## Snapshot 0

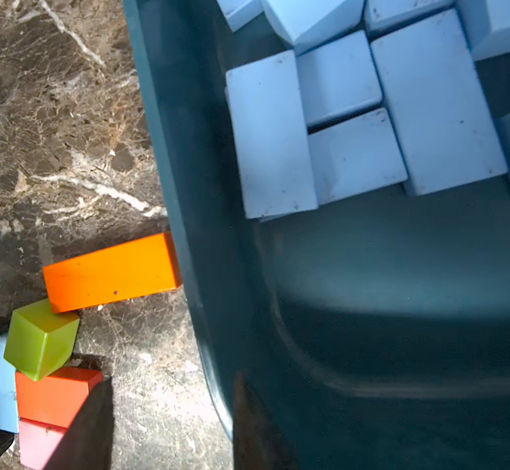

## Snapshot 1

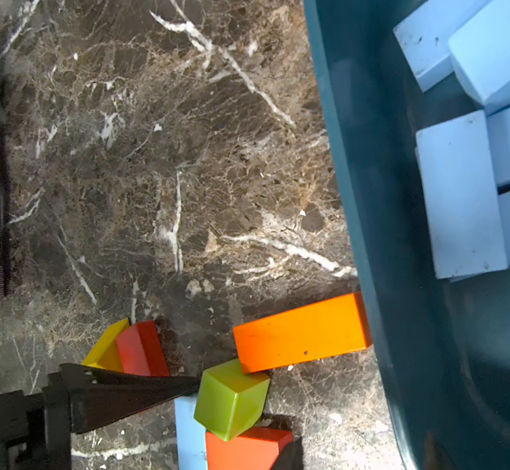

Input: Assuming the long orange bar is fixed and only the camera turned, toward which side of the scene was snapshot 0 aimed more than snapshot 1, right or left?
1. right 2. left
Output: 1. right
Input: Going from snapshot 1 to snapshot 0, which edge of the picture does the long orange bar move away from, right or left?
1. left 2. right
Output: 2. right
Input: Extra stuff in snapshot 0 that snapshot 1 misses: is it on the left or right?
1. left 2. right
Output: 2. right
